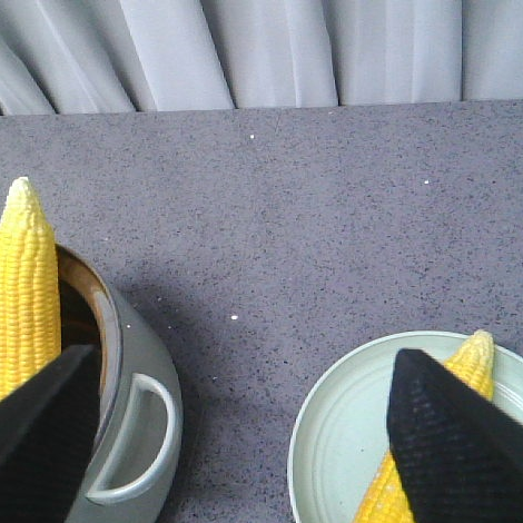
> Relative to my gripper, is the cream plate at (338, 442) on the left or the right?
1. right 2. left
1
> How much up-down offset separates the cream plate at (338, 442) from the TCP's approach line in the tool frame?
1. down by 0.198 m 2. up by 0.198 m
1
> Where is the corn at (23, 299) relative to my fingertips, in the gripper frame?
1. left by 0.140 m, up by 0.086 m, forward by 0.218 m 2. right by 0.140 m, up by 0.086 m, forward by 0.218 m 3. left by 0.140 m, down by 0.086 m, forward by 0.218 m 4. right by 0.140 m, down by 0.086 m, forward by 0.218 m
3
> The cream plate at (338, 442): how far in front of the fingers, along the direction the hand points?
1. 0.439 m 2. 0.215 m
2
